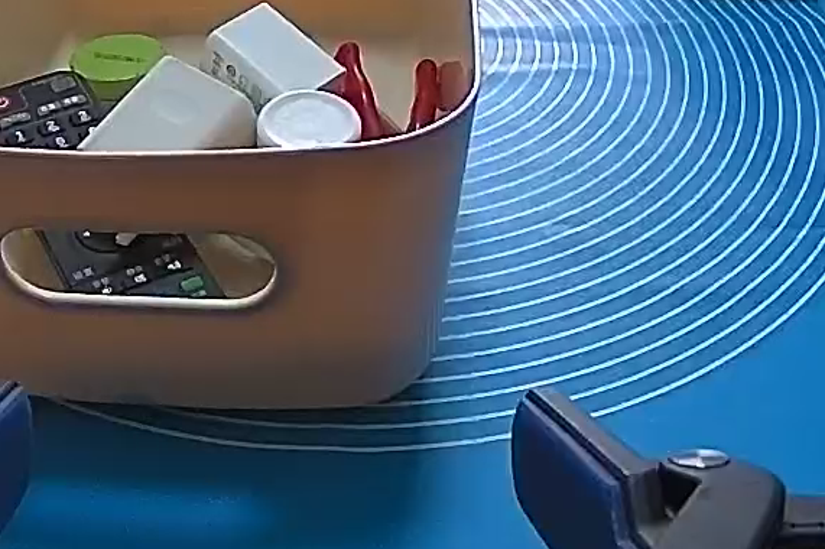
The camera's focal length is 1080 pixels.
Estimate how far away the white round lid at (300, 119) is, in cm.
38.8
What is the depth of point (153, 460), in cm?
34.5
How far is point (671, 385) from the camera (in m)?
0.360
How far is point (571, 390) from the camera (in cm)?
36.1
